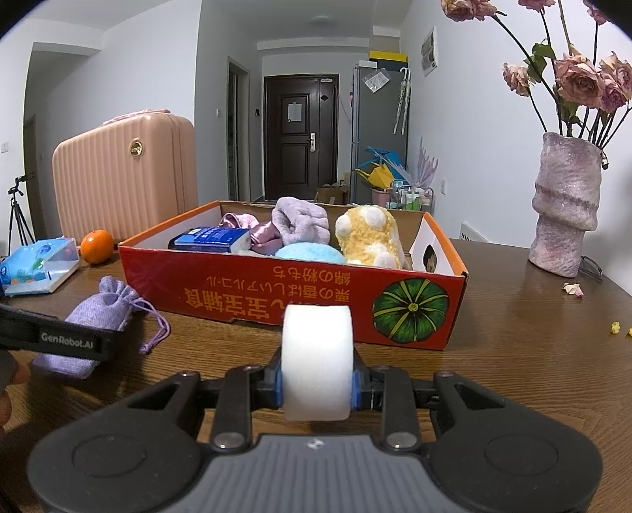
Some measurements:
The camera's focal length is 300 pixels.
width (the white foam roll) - 2.7 centimeters
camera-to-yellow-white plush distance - 26.3 centimeters
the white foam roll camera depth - 11.0 centimeters
